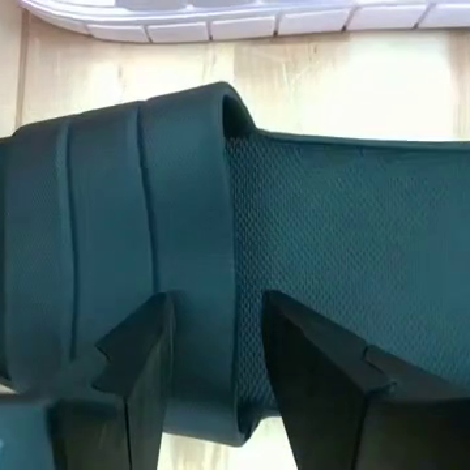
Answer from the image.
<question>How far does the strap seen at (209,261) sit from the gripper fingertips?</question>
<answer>0.015 m in a straight line.</answer>
